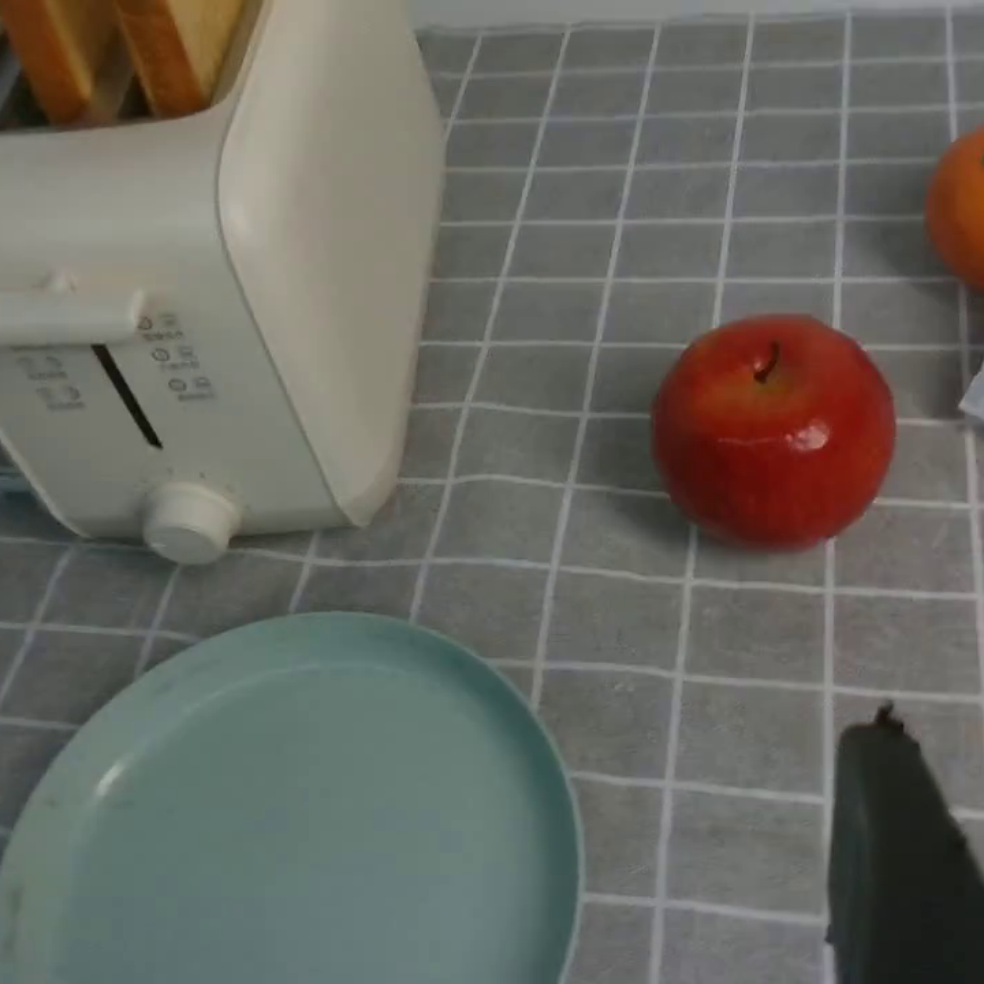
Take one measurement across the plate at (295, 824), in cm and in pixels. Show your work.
True size ≈ 18.2 cm
Edge pixels: (30, 798), (571, 798)
Size in the image = 571 − 30 = 541 px
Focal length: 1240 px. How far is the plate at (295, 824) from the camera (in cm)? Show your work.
Distance from the camera = focal length × true size ÷ size in the image = 1240 × 18.2 ÷ 541 = 41.7 cm
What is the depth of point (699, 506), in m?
0.412
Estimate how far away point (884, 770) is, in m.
0.101
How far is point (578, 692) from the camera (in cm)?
41.9
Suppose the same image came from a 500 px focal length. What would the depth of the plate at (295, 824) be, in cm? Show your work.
Distance from the camera = focal length × true size ÷ size in the image = 500 × 18.2 ÷ 541 = 16.8 cm
